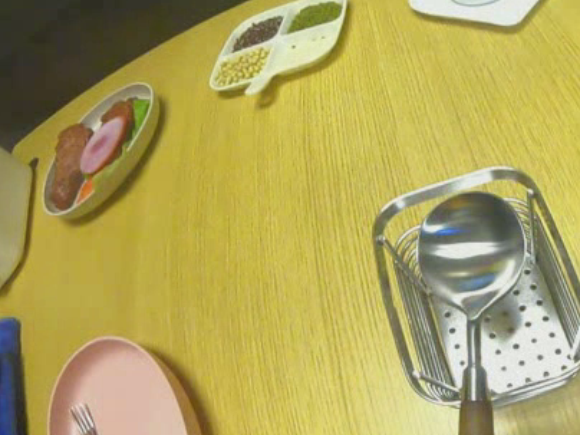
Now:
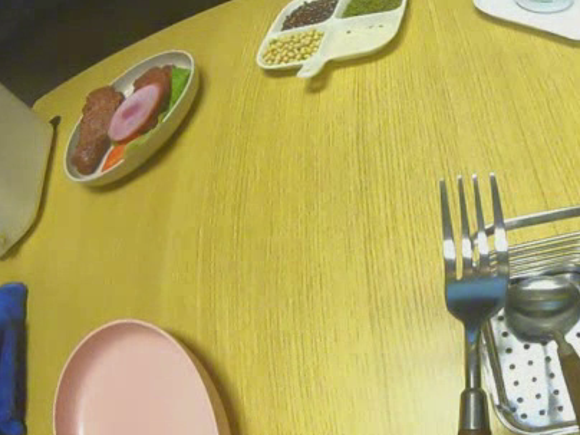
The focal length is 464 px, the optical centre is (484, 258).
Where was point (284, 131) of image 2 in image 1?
[238, 146]
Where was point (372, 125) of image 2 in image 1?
[316, 130]
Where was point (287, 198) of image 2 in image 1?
[242, 208]
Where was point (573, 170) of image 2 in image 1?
[510, 148]
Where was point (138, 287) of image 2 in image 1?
[117, 310]
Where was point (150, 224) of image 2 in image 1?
[123, 247]
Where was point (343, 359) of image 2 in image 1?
[300, 355]
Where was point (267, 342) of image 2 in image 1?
[232, 345]
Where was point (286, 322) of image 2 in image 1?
[247, 324]
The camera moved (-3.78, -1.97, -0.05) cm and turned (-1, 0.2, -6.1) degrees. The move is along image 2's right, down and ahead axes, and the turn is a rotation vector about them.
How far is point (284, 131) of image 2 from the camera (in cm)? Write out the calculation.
Same point in image 1: (238, 146)
Lens distortion: too large to triangulate
Depth ≈ 37.2 cm
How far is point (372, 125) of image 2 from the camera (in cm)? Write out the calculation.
Same point in image 1: (316, 130)
Lens distortion: too large to triangulate
Depth ≈ 36.0 cm
